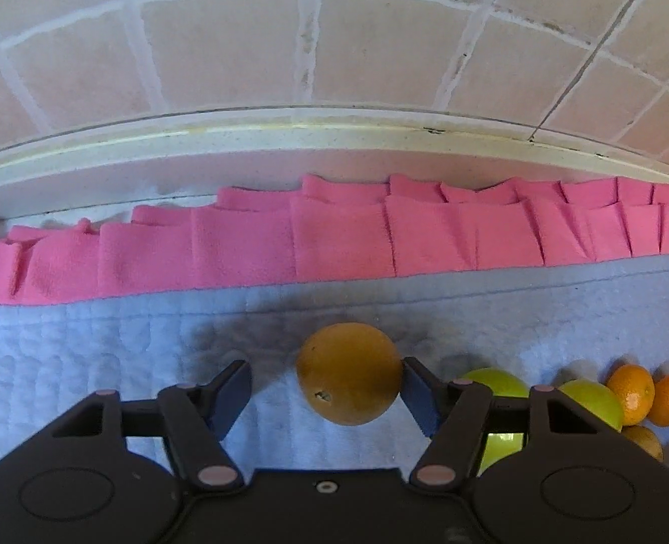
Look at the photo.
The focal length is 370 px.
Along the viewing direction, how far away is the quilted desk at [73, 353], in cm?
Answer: 14.3 centimeters, roughly.
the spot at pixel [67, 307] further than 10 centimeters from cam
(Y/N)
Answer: Y
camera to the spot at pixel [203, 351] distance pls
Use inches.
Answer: Estimated at 6.2 inches.
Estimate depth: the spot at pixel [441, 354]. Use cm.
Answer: 17.9 centimeters from the camera.
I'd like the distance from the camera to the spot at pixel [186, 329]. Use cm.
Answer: Roughly 15.9 centimeters.
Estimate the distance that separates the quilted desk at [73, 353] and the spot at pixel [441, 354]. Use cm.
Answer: About 17.7 centimeters.
